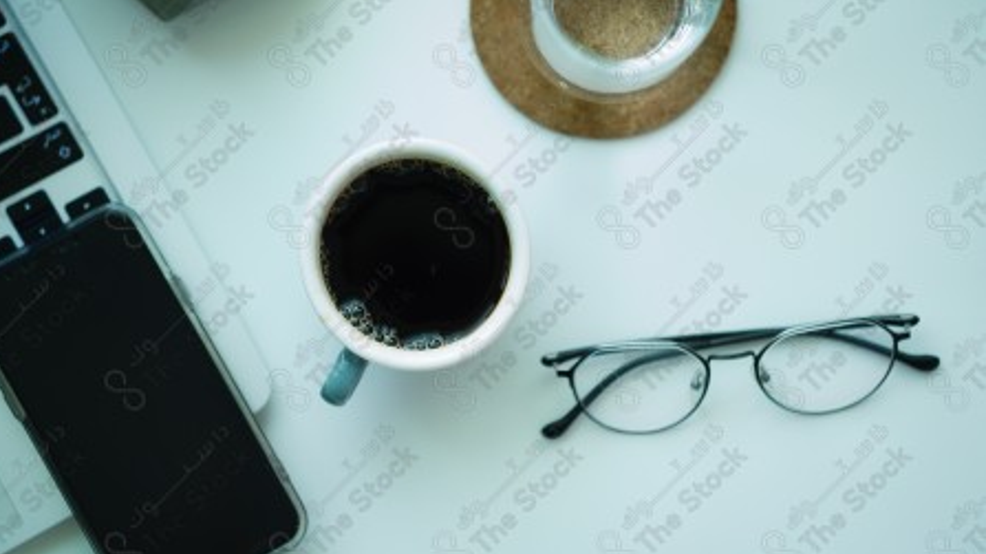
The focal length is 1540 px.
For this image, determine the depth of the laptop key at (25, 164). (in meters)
about 0.557 m
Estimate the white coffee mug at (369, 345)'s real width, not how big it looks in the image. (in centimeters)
about 7.4 cm
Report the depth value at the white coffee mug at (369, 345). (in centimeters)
about 52.6 cm
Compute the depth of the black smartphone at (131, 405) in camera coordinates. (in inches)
about 22.2 in
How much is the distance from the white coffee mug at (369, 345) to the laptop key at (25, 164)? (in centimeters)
about 14.5 cm
